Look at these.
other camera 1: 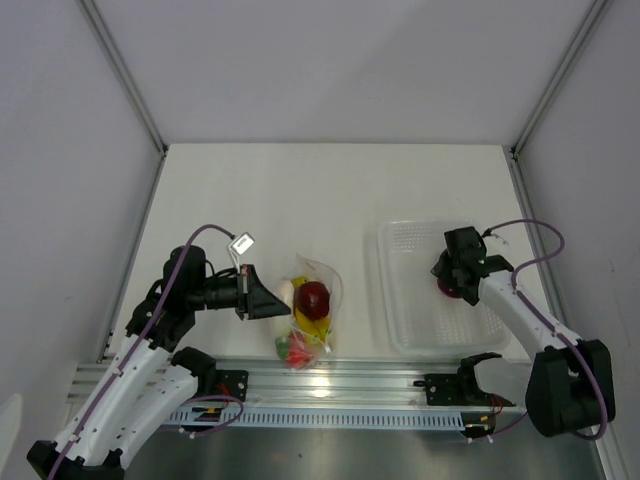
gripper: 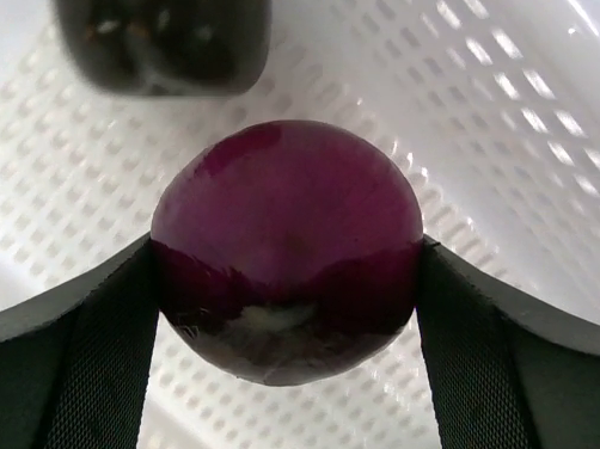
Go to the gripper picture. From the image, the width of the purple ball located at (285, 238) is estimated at 7.5 centimeters.
